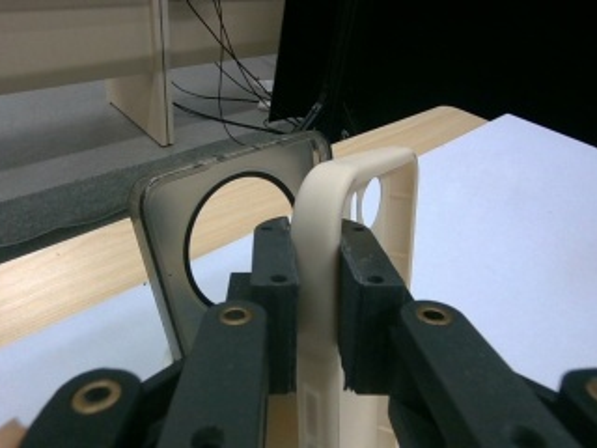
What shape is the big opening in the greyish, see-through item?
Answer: A round circle
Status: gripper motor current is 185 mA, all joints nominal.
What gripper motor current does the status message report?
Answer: The gripper motor current is reported as 185 mA.
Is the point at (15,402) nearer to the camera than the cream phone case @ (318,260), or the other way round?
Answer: the cream phone case @ (318,260)
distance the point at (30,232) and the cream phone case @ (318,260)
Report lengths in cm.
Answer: 142.8 cm
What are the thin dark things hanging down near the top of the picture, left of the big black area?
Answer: Black cables
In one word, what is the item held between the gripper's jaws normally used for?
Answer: Protection
